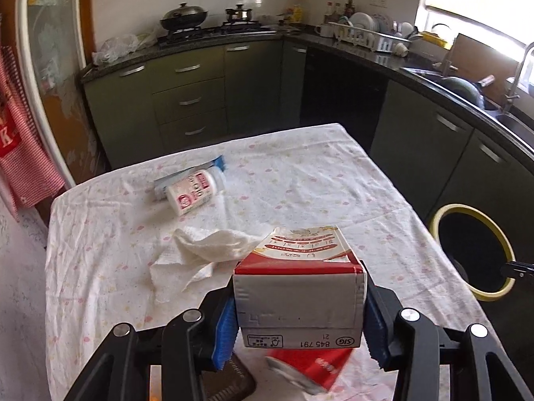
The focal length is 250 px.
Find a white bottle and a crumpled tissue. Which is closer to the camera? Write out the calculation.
White bottle: pixel (196, 191), depth ≈ 32.1 cm
Crumpled tissue: pixel (207, 253), depth ≈ 26.9 cm
Depths: 26.9 < 32.1
Closer: crumpled tissue
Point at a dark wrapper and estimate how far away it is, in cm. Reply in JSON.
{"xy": [227, 381], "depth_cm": 17.4}
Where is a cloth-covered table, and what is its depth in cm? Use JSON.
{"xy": [319, 185], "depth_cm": 39.9}
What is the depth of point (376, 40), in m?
1.024
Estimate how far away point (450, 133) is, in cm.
70.1
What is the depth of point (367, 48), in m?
1.119
